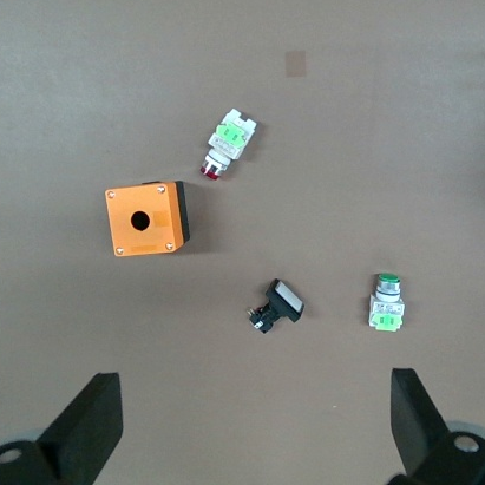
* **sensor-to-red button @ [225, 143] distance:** 530 millimetres
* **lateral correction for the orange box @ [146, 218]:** Left
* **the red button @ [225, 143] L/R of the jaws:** Left
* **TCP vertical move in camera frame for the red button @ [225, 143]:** Up
